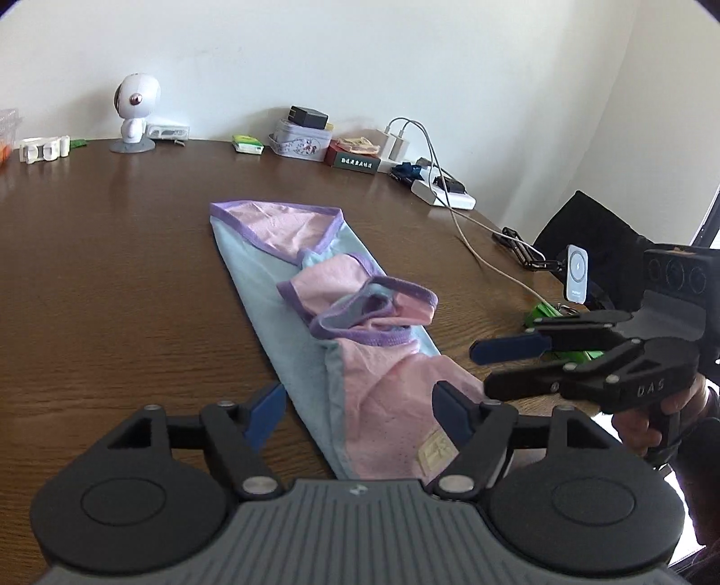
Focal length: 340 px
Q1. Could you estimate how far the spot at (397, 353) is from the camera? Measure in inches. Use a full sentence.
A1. The distance from the camera to the spot at (397, 353) is 8.2 inches.

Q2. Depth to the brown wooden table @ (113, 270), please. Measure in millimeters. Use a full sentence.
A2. The z-distance from the camera to the brown wooden table @ (113, 270) is 227 millimeters.

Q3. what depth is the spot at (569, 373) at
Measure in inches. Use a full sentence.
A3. The spot at (569, 373) is at a depth of 6.2 inches.

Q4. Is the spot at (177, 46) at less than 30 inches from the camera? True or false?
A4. True

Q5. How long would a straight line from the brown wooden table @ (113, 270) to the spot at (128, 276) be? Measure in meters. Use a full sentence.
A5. In the real scene, the brown wooden table @ (113, 270) and the spot at (128, 276) are separated by 0.018 meters, point to point.

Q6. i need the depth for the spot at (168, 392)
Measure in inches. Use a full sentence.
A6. From the viewpoint of this photo, the spot at (168, 392) is 6.9 inches away.

